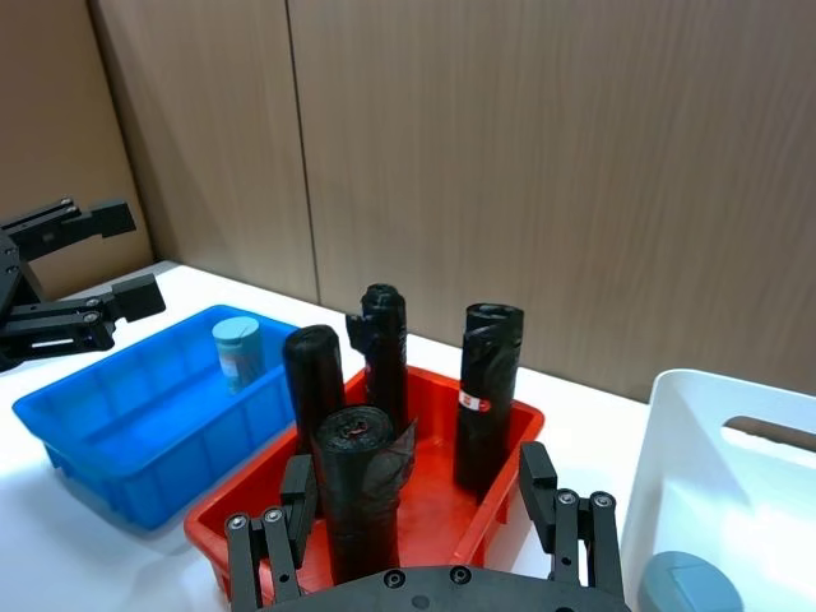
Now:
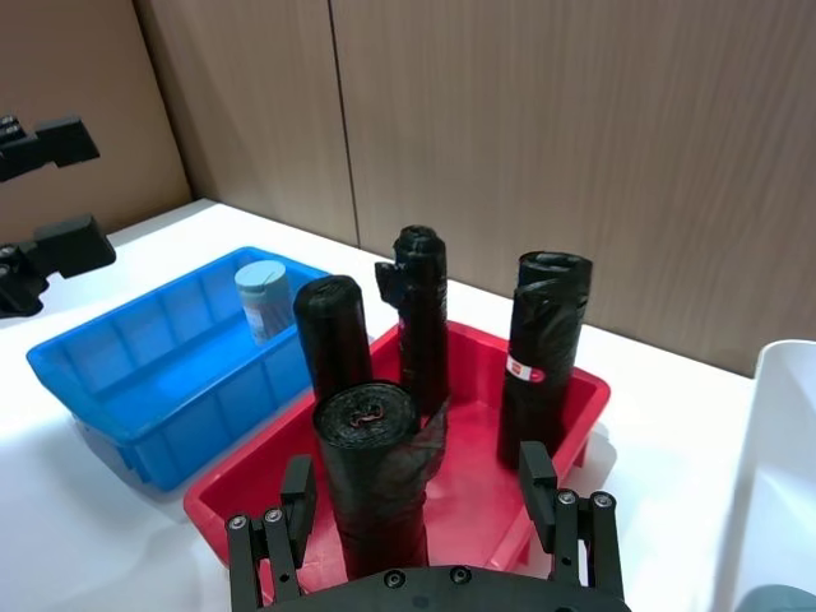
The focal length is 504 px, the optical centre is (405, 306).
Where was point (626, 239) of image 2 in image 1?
[553, 293]
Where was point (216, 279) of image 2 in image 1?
[191, 334]
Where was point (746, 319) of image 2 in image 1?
[651, 357]
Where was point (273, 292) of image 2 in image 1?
[248, 344]
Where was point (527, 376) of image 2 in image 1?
[476, 407]
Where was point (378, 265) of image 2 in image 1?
[348, 317]
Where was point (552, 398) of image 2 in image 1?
[498, 424]
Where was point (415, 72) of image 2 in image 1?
[372, 154]
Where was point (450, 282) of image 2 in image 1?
[408, 332]
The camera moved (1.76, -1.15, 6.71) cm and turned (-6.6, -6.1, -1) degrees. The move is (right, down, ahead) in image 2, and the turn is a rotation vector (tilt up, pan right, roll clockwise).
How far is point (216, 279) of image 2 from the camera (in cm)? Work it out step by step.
Match in image 1: (191, 334)
Lens distortion: small
Without the rotation = (191, 334) rotated by (6.6, 6.1, 1) degrees = (252, 273)
Disparity in x = 252 - 216 = 36 px
Pixels from centre = 252 - 405 = -153 px
Depth = (focal length * move right - pixels from centre * move ahead) / disparity = (504 * 1.76 - (-153) * 6.71) / 36 = (887.04 - (-1026.63)) / 36 = 1913.67 / 36 = 53.2 cm
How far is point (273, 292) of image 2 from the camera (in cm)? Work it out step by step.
Match in image 1: (248, 344)
Lens distortion: small
Without the rotation = (248, 344) rotated by (6.6, 6.1, 1) degrees = (305, 283)
Disparity in x = 305 - 273 = 32 px
Pixels from centre = 305 - 405 = -100 px
Depth = (focal length * move right - pixels from centre * move ahead) / disparity = (504 * 1.76 - (-100) * 6.71) / 32 = (887.04 - (-671)) / 32 = 1558.04 / 32 = 48.7 cm
